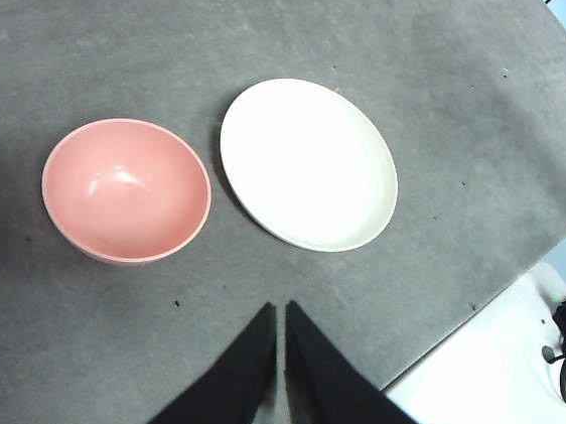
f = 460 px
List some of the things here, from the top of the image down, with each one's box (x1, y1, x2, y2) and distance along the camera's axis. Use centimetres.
- white plate: [221, 79, 398, 252]; 48.8 cm
- pink bowl: [42, 118, 210, 264]; 39.5 cm

